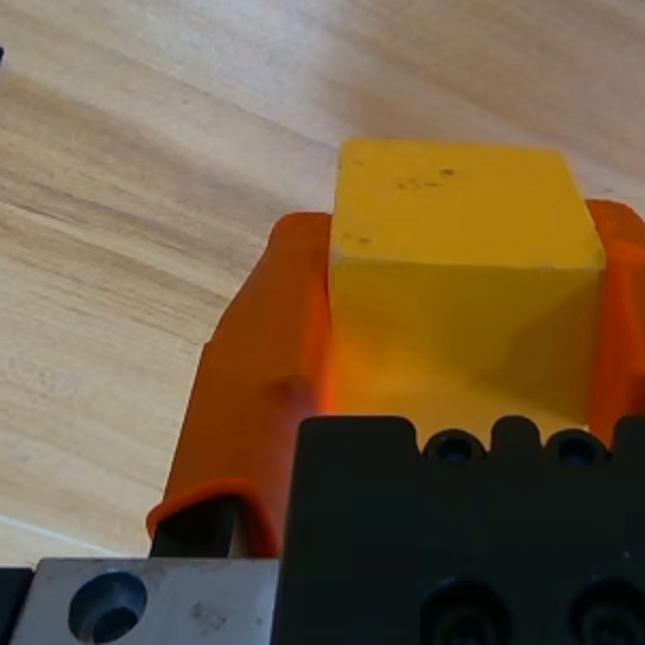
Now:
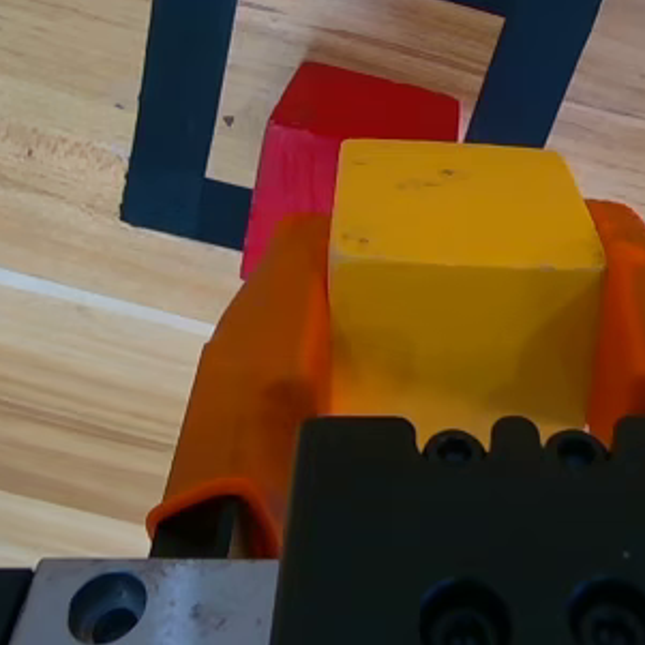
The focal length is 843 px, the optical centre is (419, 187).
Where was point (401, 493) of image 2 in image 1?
on the gripper
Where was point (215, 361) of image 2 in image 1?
on the gripper
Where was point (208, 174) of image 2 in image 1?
out of view
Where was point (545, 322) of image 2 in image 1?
moved
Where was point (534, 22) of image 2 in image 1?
out of view
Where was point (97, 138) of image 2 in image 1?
out of view
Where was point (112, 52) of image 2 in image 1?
out of view
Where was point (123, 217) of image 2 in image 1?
out of view
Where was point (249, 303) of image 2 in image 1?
on the gripper
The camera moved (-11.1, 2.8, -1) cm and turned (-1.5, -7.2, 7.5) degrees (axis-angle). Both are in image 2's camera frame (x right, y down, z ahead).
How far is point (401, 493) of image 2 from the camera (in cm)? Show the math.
In image 1: it moves with the camera, so can't triangulate
Depth by eye ≈ 7.4 cm
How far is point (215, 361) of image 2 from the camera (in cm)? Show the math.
In image 1: it moves with the camera, so can't triangulate
Depth by eye ≈ 10.7 cm
